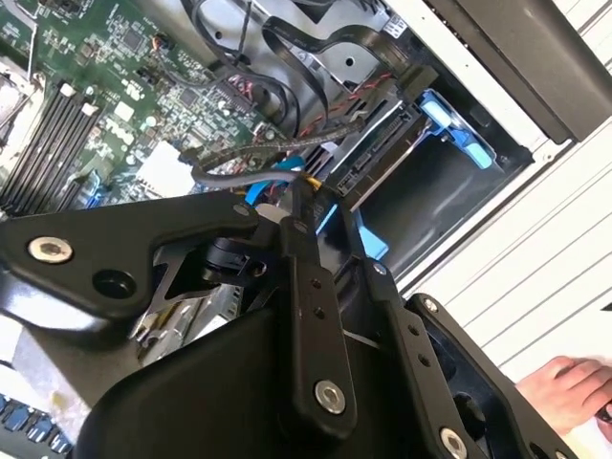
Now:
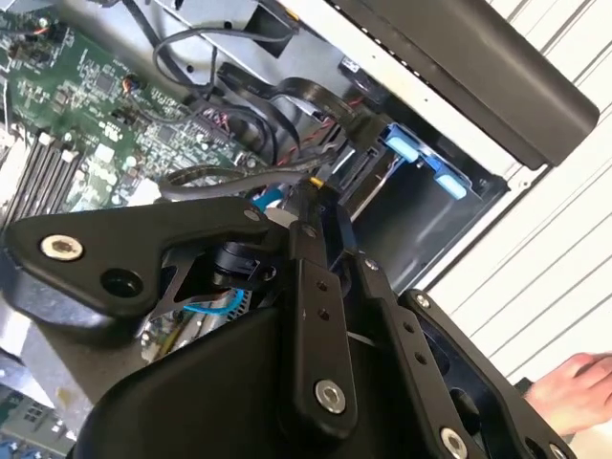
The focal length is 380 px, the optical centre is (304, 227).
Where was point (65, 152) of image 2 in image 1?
[86, 105]
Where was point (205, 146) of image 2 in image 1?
[226, 113]
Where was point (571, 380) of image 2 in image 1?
[552, 381]
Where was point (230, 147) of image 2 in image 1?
[251, 117]
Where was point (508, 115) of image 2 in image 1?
[541, 87]
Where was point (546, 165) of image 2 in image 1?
[570, 140]
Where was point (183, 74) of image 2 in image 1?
[211, 39]
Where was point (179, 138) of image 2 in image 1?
[201, 103]
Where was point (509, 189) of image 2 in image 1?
[533, 161]
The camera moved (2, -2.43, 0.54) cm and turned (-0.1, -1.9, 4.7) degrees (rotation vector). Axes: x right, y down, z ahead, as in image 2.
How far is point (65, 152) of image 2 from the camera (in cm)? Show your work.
In image 1: (86, 105)
Lens distortion: small
Corrected for the turn = (86, 105) rotated by (0.1, 1.9, -4.7) degrees = (93, 124)
Disparity in x = 93 - 65 = 28 px
Pixels from centre = 93 - 304 = -211 px
Depth = (focal length · move right - pixels from centre · move ahead) / disparity = (380 · 2 - (-211) · 0.54) / 28 = (760 - (-113.94)) / 28 = 873.94 / 28 = 31.2 cm
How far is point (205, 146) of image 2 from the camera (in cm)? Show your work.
In image 1: (226, 113)
Lens distortion: small
Corrected for the turn = (226, 113) rotated by (0.1, 1.9, -4.7) degrees = (230, 119)
Disparity in y = 119 - 146 = -27 px
Pixels from centre = 119 - 227 = -108 px
Depth = (focal length · move down - pixels from centre · move ahead) / disparity = (380 · (-2.43) - (-108) · 0.54) / (-27) = (-923.4 - (-58.32)) / (-27) = -865.08 / (-27) = 32.0 cm
